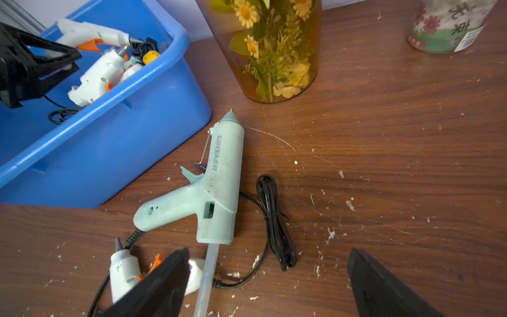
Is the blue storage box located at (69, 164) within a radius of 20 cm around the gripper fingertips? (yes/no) no
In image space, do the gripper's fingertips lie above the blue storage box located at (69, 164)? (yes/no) no
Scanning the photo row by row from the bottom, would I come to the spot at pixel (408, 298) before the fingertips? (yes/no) yes
